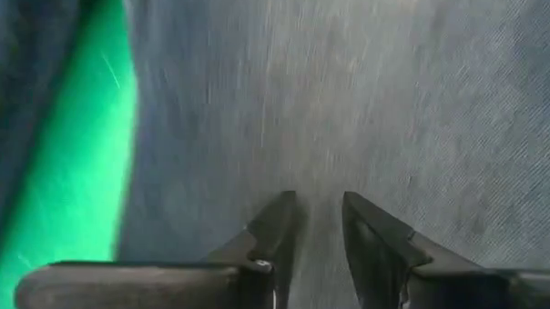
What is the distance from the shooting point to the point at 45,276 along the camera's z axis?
0.037m

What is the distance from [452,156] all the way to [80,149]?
0.158 metres

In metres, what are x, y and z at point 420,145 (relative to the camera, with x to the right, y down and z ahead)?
(0.057, -0.003, 0.114)

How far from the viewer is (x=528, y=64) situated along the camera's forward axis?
0.108 meters

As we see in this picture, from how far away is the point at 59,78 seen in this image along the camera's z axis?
134 millimetres

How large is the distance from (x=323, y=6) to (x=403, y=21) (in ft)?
0.104

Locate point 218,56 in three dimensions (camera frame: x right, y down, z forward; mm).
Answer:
(-23, -40, 121)

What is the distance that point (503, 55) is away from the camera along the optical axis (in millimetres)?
109

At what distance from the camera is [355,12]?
11.4cm

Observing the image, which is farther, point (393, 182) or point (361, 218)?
point (393, 182)

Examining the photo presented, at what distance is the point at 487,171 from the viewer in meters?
0.112

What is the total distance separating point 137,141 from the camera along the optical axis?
13.0 cm

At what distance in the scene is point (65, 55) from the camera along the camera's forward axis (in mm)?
134

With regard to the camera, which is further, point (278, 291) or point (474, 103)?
point (474, 103)

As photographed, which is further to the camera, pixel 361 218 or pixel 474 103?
pixel 474 103

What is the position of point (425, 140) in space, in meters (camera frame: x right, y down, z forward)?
(0.059, -0.006, 0.113)

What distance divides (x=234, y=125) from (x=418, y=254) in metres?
0.084

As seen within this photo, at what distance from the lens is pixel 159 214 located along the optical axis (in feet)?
0.418

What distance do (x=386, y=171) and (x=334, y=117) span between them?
0.029 metres
